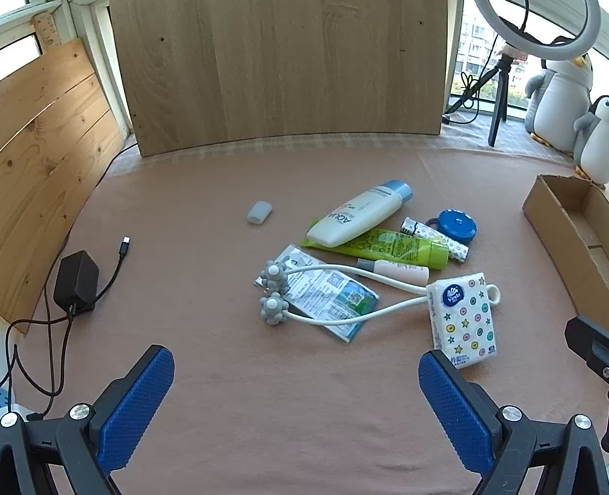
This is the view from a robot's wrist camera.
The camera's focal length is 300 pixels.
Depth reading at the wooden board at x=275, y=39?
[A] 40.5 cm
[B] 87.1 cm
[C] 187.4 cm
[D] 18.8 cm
A
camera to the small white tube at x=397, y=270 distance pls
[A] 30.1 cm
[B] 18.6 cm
A
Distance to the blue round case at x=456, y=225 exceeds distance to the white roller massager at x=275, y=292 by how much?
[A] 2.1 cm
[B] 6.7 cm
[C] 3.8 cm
B
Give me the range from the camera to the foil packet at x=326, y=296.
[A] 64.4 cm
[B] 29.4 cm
B
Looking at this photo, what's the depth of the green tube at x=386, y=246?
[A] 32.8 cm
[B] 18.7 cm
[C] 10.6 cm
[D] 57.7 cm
A
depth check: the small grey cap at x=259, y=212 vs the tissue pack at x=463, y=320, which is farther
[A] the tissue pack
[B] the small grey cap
B
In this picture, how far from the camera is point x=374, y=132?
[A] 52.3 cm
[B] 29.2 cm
A
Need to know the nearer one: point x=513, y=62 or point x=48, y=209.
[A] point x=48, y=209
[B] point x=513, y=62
A
